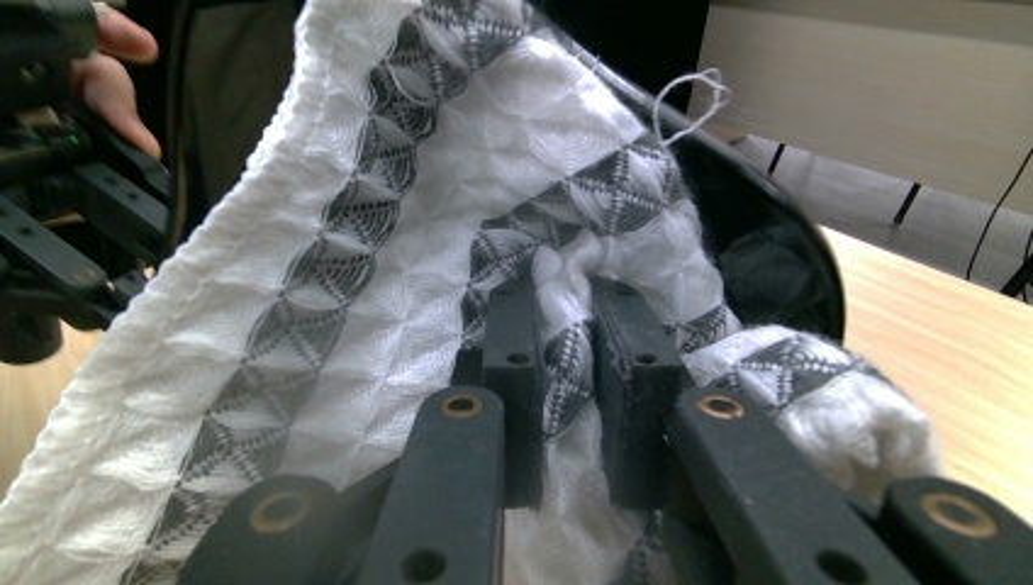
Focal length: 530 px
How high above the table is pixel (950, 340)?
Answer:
0.0 cm
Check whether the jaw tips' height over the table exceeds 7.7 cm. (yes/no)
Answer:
Yes
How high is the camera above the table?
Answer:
24.8 cm
